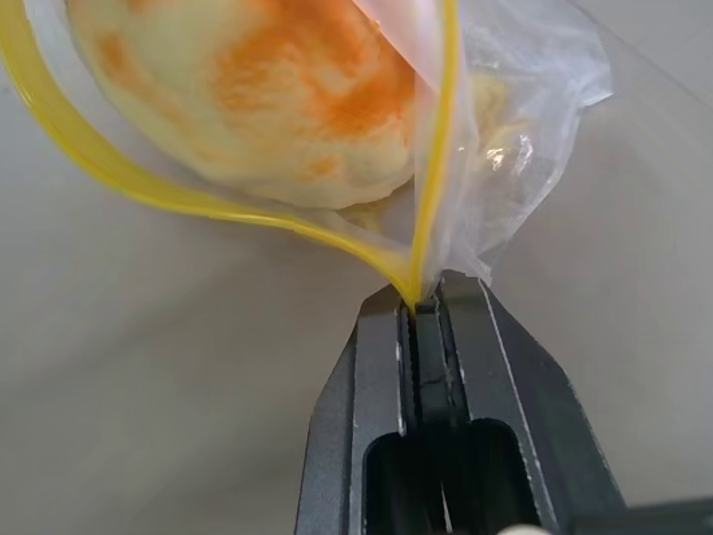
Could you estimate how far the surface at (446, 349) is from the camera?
7.2 centimeters
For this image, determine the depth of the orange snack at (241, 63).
9.4 centimeters
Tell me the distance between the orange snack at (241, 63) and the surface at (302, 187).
2.5 centimeters
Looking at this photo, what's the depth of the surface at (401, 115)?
9.5 centimeters
